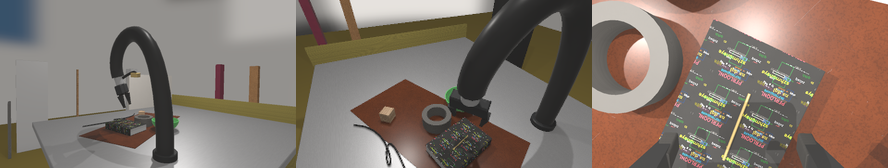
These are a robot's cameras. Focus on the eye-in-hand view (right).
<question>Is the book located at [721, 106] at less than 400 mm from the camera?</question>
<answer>yes</answer>
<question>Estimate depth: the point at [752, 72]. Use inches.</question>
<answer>about 9.8 in</answer>
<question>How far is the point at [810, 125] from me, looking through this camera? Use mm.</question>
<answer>about 282 mm</answer>
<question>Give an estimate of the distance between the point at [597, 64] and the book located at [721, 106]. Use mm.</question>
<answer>about 153 mm</answer>
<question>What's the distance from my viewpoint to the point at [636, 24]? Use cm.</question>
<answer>about 23.9 cm</answer>
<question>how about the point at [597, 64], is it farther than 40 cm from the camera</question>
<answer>no</answer>
